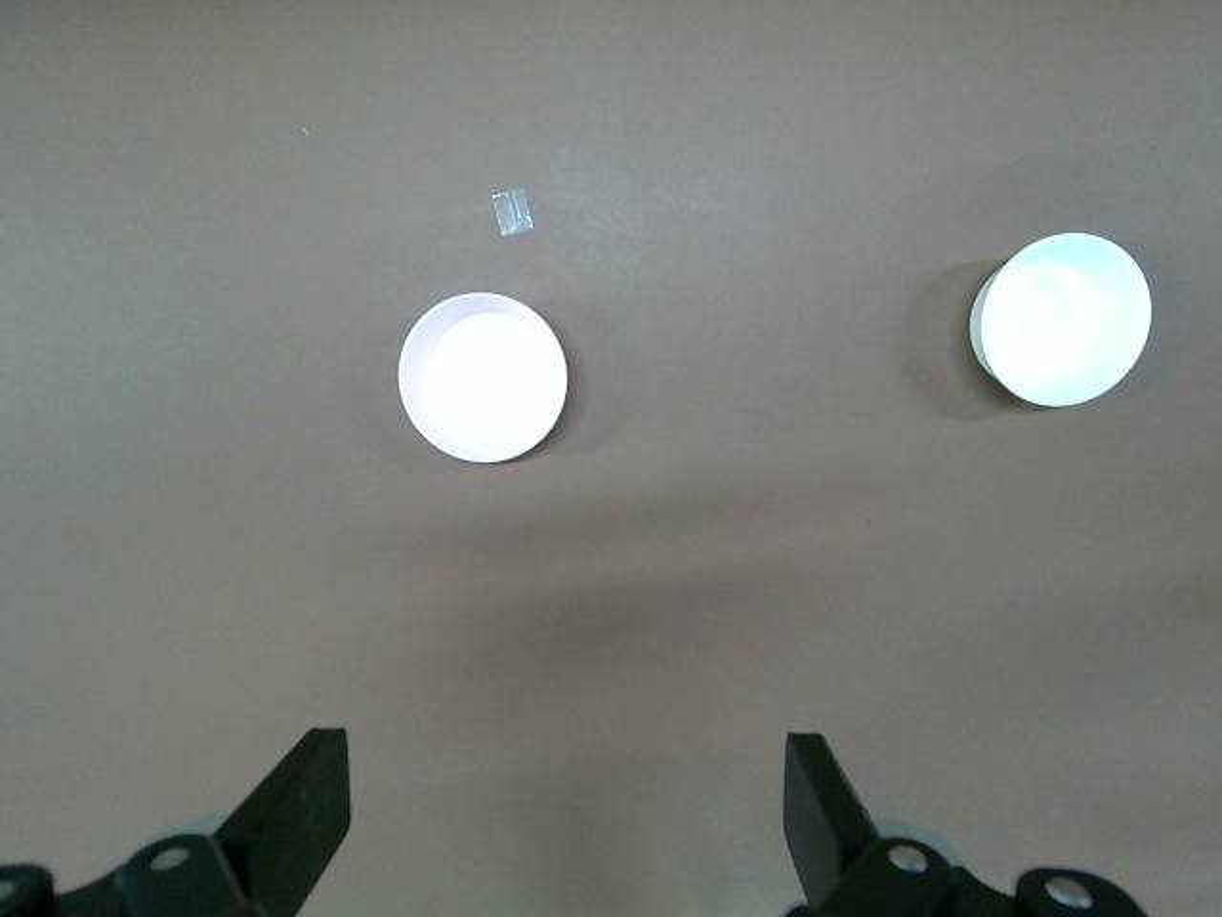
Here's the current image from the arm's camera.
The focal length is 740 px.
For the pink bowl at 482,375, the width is twelve centimetres.
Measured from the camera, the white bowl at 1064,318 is fifty-three centimetres away.
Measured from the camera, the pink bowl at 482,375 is fifty-six centimetres away.
